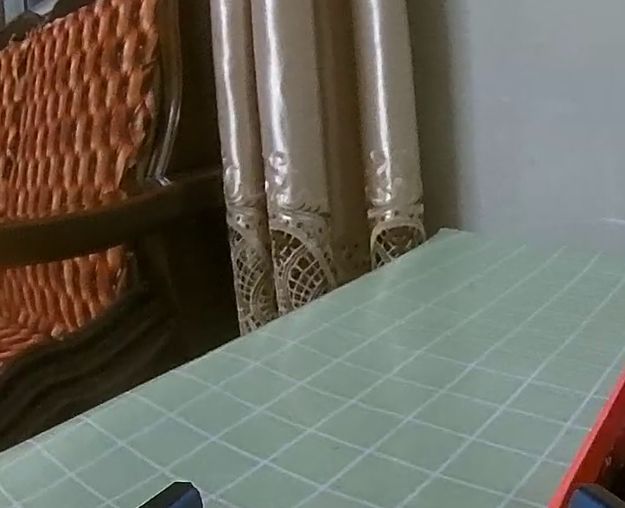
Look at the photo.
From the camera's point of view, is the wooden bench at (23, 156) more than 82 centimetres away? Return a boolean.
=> True
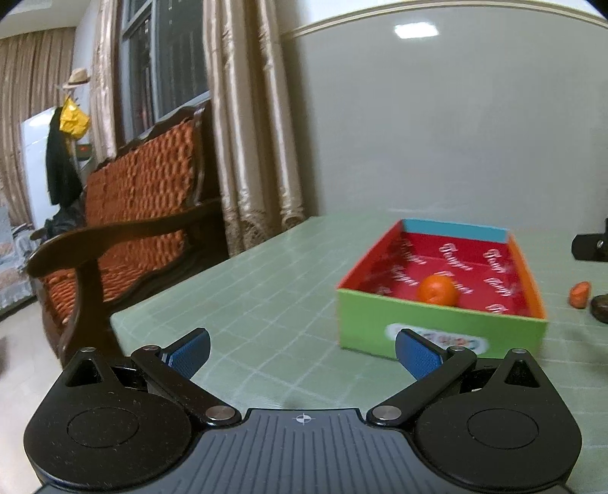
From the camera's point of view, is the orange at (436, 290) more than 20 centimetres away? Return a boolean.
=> True
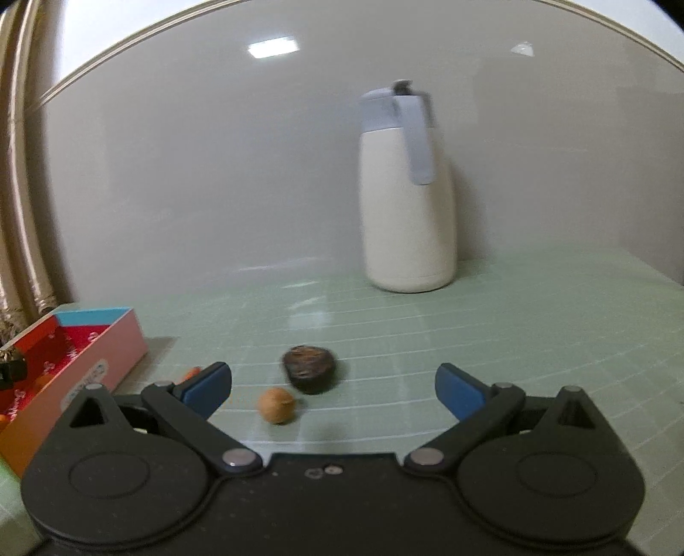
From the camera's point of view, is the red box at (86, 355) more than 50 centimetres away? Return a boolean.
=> False
